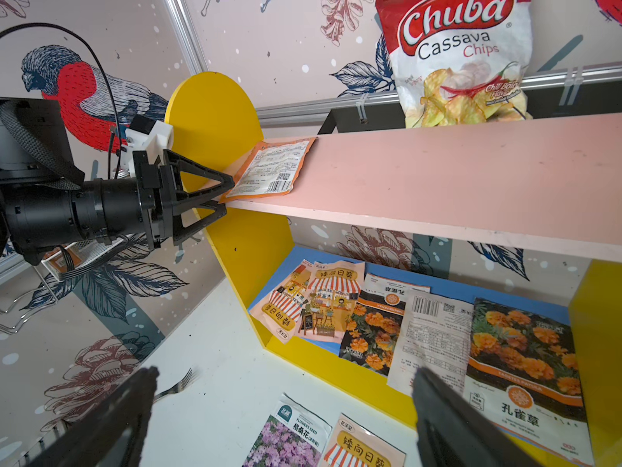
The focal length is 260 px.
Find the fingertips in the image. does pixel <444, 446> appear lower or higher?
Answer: Lower.
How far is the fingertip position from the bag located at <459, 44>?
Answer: ~43.1 cm.
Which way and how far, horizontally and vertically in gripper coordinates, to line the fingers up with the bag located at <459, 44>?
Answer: Right 22.7 cm / up 13.7 cm.
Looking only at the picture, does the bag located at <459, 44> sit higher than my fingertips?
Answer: Yes.
